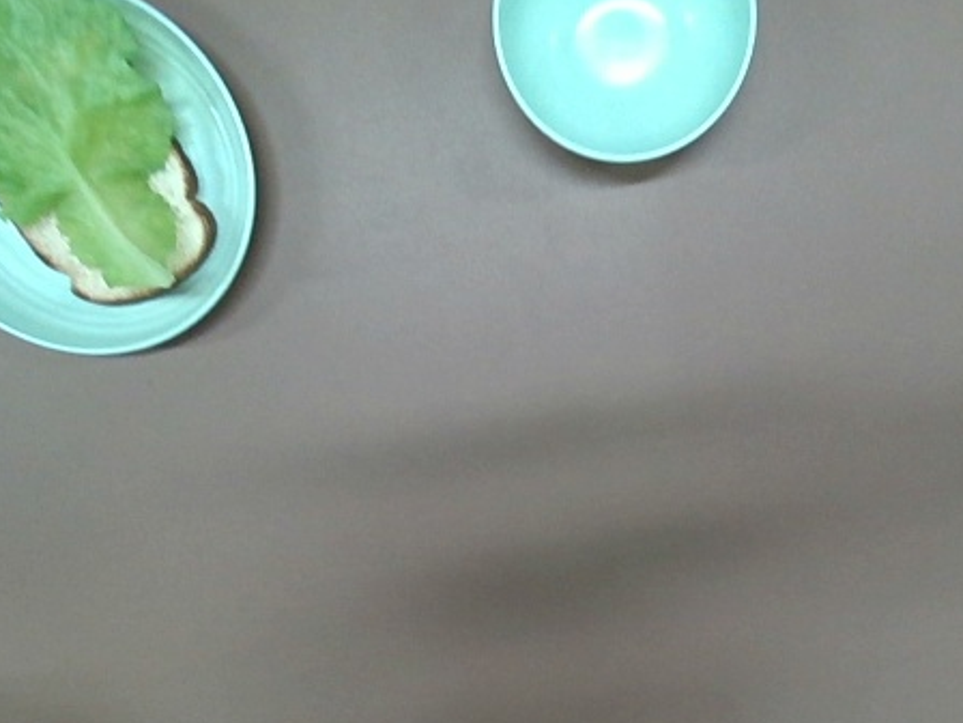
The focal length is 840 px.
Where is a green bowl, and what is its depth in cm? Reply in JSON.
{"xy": [626, 57], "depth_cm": 47.3}
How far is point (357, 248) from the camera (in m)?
0.501
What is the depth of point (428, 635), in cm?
56.6
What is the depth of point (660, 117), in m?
0.473
